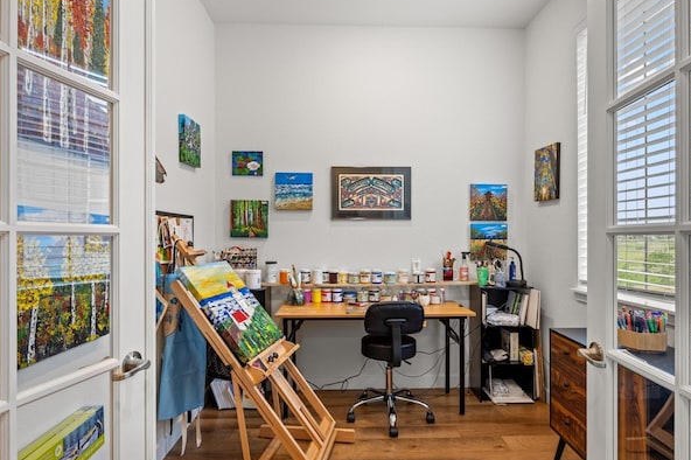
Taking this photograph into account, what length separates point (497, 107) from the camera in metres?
3.36

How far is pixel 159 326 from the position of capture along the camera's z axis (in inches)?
87.0

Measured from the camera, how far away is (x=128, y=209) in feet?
3.54

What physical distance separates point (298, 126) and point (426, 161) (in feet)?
3.89

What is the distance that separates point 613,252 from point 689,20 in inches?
22.3

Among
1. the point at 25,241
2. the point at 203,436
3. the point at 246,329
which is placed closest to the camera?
the point at 25,241

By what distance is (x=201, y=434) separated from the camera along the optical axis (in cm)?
254

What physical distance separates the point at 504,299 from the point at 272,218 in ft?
7.09

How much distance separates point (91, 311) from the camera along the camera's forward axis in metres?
0.98

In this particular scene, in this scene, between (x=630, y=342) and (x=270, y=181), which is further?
(x=270, y=181)

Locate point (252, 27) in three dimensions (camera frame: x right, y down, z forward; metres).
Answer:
(-0.81, -1.78, 3.33)

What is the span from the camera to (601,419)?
1.08 meters

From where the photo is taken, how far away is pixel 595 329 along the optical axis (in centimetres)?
111

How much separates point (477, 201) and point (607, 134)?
2.33 meters

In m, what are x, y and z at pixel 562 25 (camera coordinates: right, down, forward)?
(1.64, -1.55, 2.81)

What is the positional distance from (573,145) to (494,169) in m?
0.76

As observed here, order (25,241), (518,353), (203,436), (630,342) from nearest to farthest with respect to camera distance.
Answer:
(25,241) < (630,342) < (203,436) < (518,353)

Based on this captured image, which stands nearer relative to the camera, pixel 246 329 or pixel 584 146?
pixel 246 329

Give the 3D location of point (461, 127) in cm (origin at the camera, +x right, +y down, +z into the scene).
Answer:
(104, -92, 336)

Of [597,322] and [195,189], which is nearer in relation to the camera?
[597,322]

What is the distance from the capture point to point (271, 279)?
10.7 feet

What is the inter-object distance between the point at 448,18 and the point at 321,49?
113 cm

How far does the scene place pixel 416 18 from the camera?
3210 mm
